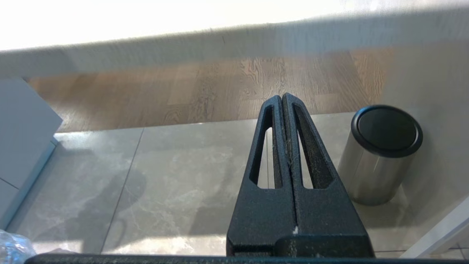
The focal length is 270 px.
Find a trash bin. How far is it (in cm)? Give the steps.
Position in the image: (385, 139)
Edges: (347, 140), (406, 170)
Apparent size = √((406 − 347)² + (170 − 140)²) = 66 px
True size ≈ 20.0 cm
Depth = focal length × true size ÷ apparent size = 270 × 20.0 ÷ 66 = 81.8 cm
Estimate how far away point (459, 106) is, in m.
0.66
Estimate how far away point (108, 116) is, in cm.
135.8
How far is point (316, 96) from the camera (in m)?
1.34
